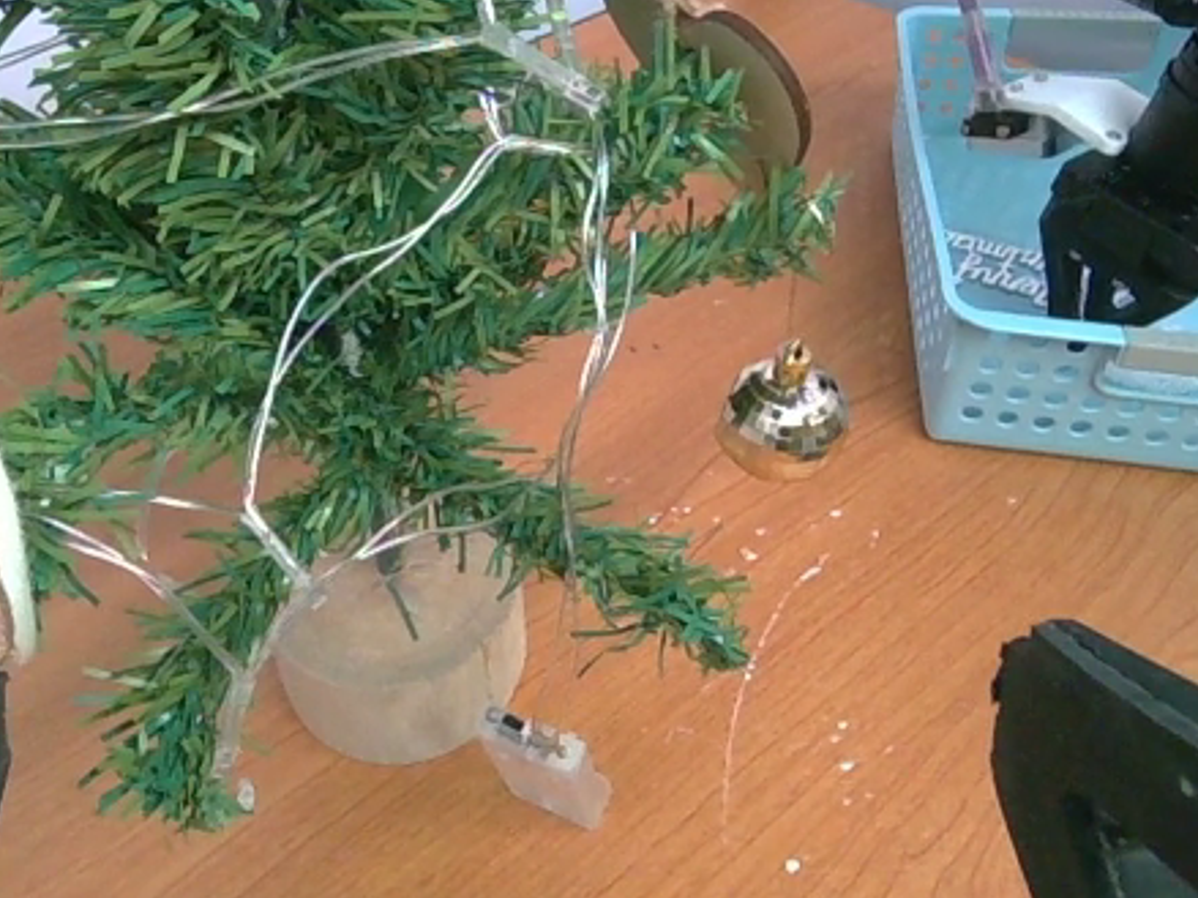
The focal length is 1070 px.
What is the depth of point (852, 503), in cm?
45.8
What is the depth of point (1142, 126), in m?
0.43
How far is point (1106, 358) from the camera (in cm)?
41.8
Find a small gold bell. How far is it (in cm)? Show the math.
Pixel: (781, 421)
Opposite edges: (738, 462), (825, 375)
Size in pixels = sqrt((825 - 738)^2 + (462 - 375)^2) = 123 px
True size: about 3.6 cm
Depth = focal length * true size / size in pixels = 1070 * 3.6 / 123 = 31.3 cm
